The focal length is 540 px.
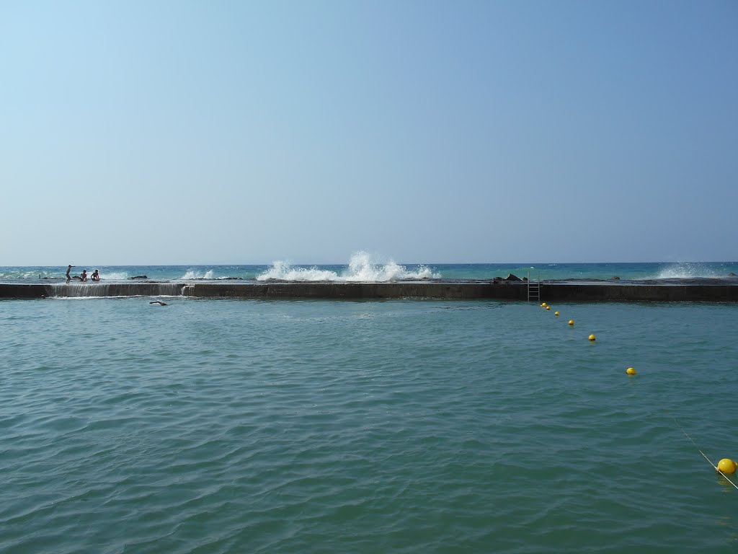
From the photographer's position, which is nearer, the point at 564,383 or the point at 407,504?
the point at 407,504

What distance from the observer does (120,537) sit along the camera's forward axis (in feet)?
12.9

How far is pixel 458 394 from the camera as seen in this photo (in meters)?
7.82

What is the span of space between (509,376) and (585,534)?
5121mm

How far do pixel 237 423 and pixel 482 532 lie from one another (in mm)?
3523

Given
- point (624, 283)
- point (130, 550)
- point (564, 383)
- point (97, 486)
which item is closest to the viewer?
point (130, 550)

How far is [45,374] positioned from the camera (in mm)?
9555

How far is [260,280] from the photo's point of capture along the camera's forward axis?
36.1 meters

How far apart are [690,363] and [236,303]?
19553 millimetres

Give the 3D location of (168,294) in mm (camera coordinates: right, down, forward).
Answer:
(-10953, 964, 29375)

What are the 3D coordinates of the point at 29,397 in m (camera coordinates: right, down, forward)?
(-5.04, 1.78, 7.98)

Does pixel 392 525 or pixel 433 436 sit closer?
pixel 392 525

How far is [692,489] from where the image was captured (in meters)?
4.71

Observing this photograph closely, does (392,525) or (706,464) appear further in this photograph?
(706,464)

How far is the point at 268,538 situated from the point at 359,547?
680 millimetres

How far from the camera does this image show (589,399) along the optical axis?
298 inches

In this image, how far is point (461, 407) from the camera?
7129 mm

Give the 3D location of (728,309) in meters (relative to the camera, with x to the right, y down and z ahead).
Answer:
(13.63, 1.22, 20.42)

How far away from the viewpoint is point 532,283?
25.0 meters

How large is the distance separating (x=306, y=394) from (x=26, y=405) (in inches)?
153

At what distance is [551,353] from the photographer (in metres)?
11.4

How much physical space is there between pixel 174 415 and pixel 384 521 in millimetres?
3812

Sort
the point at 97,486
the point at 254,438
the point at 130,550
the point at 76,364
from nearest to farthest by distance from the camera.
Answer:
1. the point at 130,550
2. the point at 97,486
3. the point at 254,438
4. the point at 76,364
